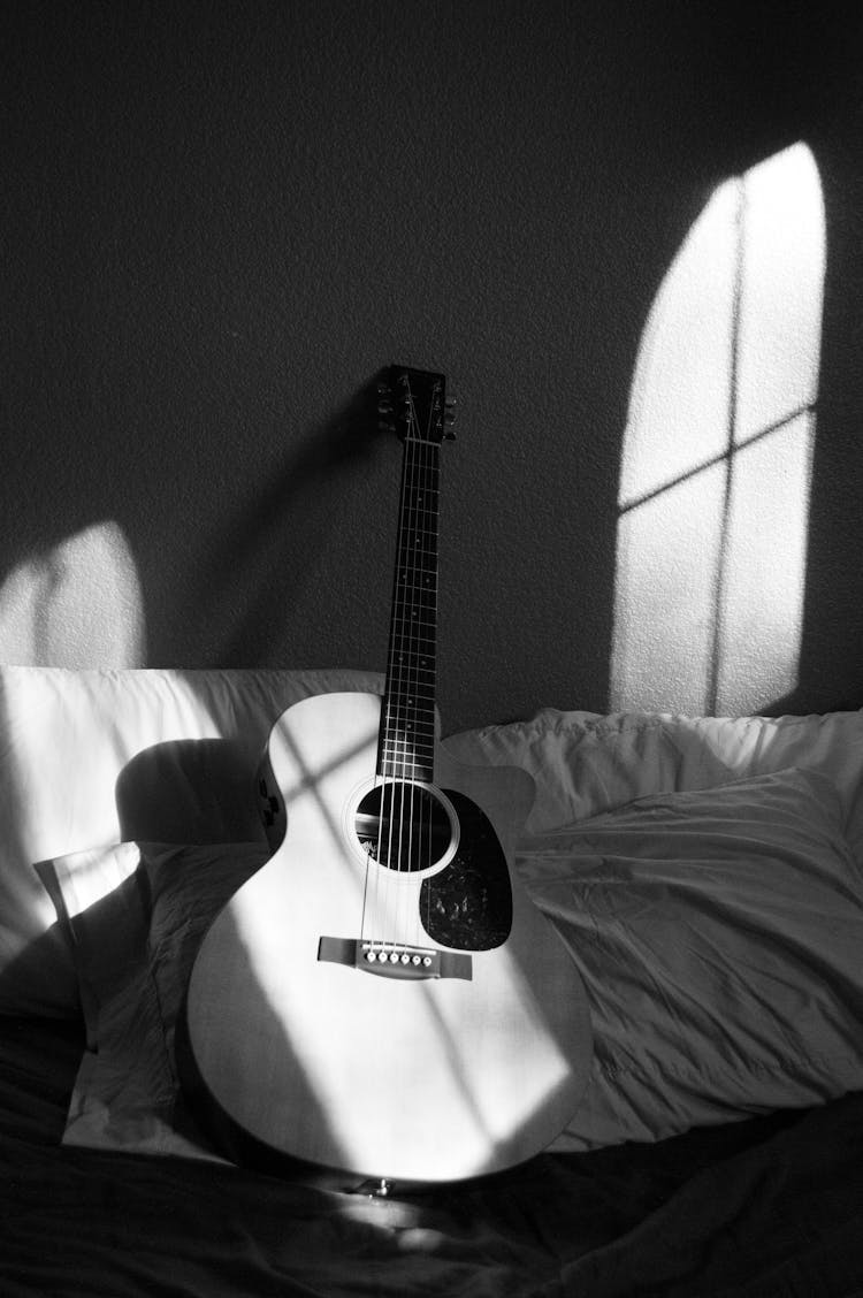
Judging from the image, the acoustic guitar near (389,926) is about 0.94 meters long.
The true length of the guitar bridge near (395,959), not its pixel size, is 0.18 meters.
In reality, the acoustic guitar near (389,926) is 0.39 meters wide.
Between the acoustic guitar near (389,926) and the guitar bridge near (395,959), the distance is 0.05 meters.
From the lens, the guitar bridge near (395,959) is about 1.85 meters away.
